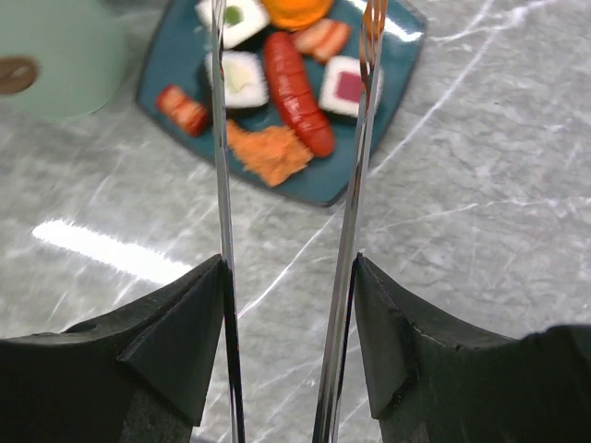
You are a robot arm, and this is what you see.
> Determine the physical width of the food. Round it.
It's about 3 centimeters across.
> How long do you think the food is? Round it.
Maybe 9 centimeters.
> how far is the food at (295, 93) from the teal plate at (174, 66) in real life
Round it.
Roughly 9 centimeters in a straight line.
